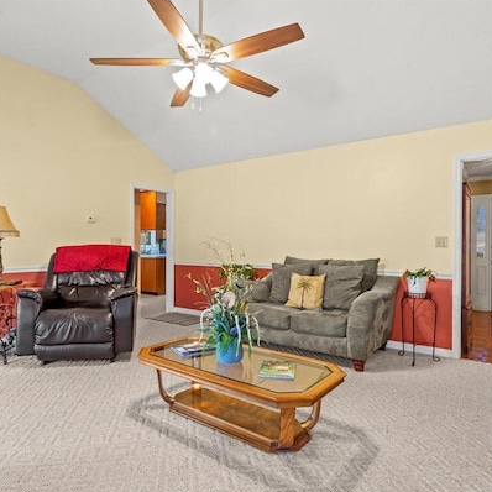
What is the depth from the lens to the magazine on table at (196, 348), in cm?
252.7
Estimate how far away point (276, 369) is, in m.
2.180
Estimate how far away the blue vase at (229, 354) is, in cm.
228.9
